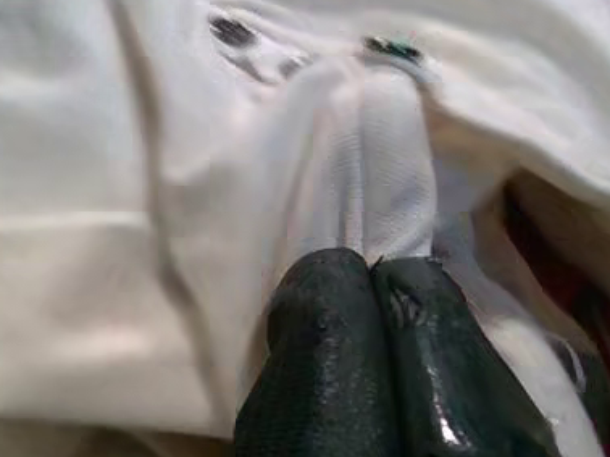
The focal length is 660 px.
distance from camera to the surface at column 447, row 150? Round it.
0.12 m

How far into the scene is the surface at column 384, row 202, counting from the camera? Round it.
0.11 m

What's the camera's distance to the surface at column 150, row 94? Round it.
0.12 m

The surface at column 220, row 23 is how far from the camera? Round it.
0.15 m

